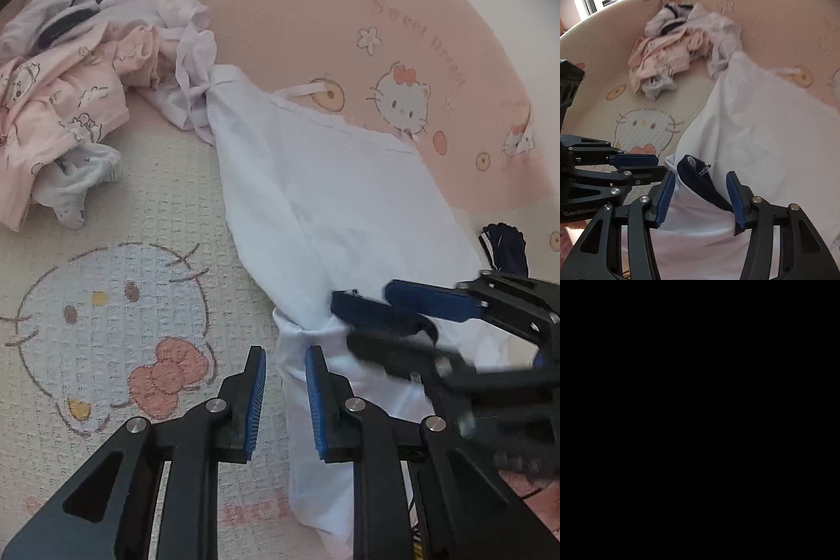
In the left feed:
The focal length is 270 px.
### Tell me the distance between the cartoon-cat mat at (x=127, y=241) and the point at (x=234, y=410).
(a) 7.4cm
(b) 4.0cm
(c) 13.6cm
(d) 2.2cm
c

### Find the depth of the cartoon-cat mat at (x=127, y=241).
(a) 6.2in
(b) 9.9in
a

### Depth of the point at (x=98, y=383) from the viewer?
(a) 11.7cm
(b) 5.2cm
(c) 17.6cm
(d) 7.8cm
a

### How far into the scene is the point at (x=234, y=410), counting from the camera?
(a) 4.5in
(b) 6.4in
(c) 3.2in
c

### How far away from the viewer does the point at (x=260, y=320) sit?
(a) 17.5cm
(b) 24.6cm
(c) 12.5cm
a

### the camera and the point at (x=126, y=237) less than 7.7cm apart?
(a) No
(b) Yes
a

